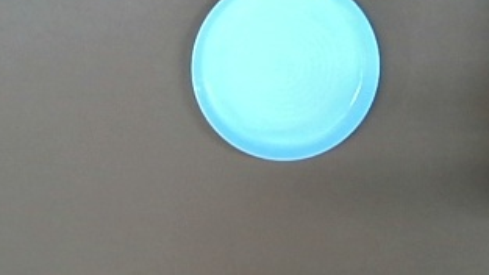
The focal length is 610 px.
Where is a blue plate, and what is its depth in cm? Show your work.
Location: (285, 50)
Edges: (192, 67), (378, 67)
Size in pixels = 378 - 192 = 186 px
Physical size ≈ 18.6 cm
Depth = focal length · physical size / size in pixels = 610 · 18.6 / 186 = 61.0 cm
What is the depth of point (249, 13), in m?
0.607
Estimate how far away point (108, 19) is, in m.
0.624
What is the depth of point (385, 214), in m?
0.636
